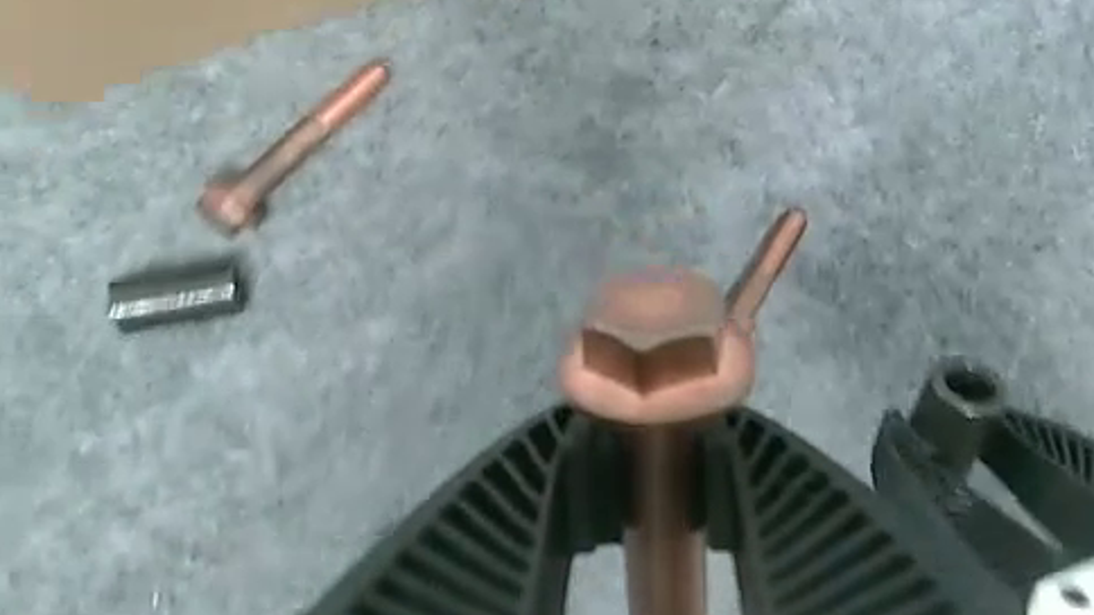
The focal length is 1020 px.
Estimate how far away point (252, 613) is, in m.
0.275
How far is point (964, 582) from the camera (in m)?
0.091
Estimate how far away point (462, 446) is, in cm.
29.5
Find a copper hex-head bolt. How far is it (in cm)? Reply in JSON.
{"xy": [233, 195], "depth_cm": 27.9}
